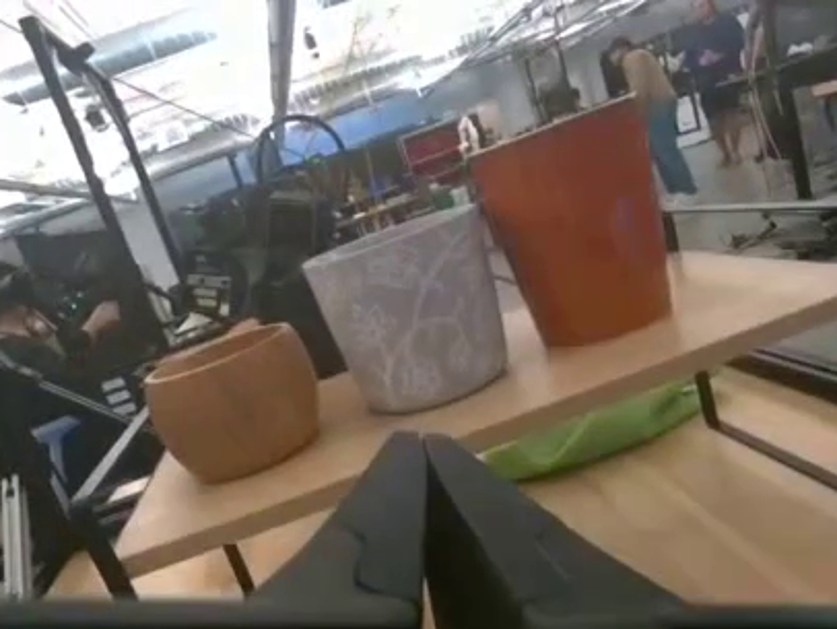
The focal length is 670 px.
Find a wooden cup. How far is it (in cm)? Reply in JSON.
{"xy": [233, 399], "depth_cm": 34.0}
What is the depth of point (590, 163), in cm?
33.5
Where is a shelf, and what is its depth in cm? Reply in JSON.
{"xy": [745, 308], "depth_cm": 34.0}
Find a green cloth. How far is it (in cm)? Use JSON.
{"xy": [600, 438], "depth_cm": 55.3}
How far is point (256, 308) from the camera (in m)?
0.547
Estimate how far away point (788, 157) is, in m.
3.616
